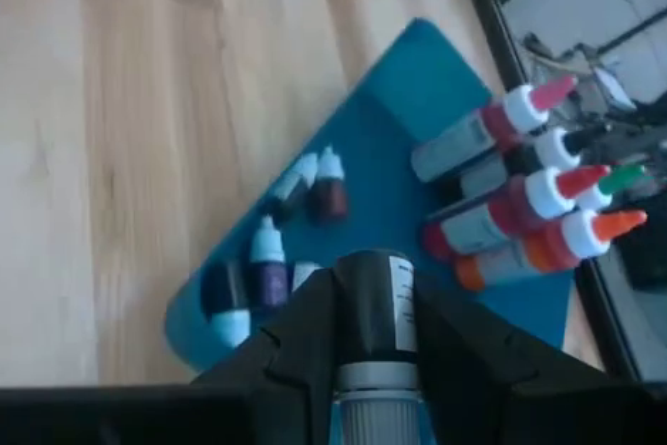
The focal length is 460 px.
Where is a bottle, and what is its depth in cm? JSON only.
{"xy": [571, 240], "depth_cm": 26.7}
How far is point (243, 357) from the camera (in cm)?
6.6
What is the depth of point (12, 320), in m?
0.174
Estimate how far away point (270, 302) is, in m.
0.218
